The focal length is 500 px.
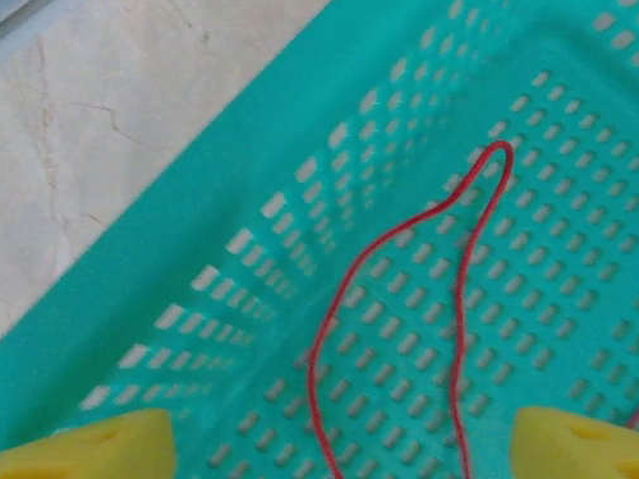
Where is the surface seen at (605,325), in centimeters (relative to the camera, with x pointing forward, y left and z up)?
(19.4, -11.4, -3.4)

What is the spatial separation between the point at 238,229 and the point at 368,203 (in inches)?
3.28

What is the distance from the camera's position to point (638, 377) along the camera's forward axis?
0.192 m

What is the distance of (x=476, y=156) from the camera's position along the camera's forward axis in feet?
0.647

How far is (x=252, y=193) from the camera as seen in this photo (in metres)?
0.097

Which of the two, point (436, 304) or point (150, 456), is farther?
point (436, 304)

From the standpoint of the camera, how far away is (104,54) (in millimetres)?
199

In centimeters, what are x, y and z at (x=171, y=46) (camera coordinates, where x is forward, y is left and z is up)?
(20.2, 5.9, 7.7)

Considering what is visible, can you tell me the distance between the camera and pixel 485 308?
0.191 meters

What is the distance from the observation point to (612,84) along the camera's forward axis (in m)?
0.204

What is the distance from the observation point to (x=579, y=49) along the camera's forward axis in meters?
0.203

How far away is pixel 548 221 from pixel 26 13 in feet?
0.753

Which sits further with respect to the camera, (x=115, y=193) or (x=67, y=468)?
(x=115, y=193)

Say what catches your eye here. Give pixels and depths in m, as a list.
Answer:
- teal basket (128,257): 0.088 m

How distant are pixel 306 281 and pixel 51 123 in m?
0.116

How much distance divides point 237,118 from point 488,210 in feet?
0.429

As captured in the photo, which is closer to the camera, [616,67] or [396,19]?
[396,19]

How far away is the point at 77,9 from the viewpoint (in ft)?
0.661
